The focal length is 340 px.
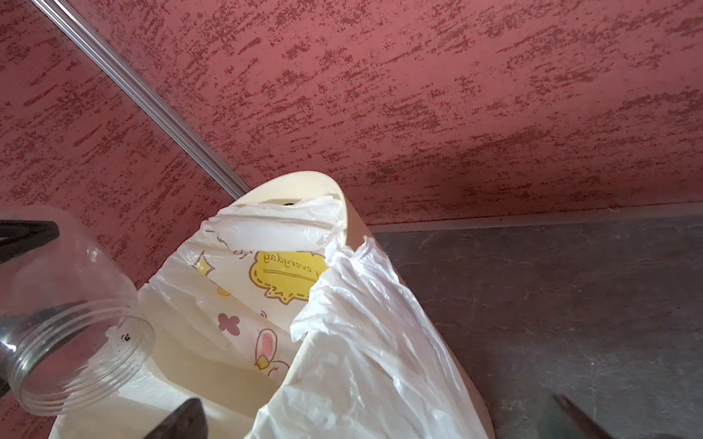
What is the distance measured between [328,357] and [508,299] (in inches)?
14.00

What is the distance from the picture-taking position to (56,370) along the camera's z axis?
199 millimetres

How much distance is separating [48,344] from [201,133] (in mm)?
677

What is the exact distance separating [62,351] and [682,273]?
518mm

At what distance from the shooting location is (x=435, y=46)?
1.294 ft

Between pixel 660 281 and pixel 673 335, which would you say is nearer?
pixel 673 335

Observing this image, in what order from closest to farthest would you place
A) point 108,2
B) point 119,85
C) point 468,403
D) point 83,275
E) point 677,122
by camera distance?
point 468,403 < point 83,275 < point 677,122 < point 108,2 < point 119,85

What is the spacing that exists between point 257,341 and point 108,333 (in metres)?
0.15

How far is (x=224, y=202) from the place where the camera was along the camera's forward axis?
87.4 centimetres

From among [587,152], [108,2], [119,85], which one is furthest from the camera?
[119,85]

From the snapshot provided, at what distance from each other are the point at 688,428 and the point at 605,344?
8.4 centimetres

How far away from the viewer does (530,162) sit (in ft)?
1.47

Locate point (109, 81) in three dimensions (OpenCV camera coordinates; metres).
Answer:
(-0.485, -0.259, 0.726)

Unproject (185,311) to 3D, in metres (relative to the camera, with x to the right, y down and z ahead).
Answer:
(-0.157, 0.082, 0.337)

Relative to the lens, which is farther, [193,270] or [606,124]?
[606,124]

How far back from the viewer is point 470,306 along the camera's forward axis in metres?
0.46

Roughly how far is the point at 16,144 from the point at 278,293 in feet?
2.00

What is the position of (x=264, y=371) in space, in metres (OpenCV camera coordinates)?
(-0.088, 0.146, 0.357)

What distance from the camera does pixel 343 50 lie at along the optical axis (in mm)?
455

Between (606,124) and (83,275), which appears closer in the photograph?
(83,275)

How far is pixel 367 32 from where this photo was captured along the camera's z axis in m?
0.42

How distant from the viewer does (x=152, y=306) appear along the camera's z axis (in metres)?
0.33

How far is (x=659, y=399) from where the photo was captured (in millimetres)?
288
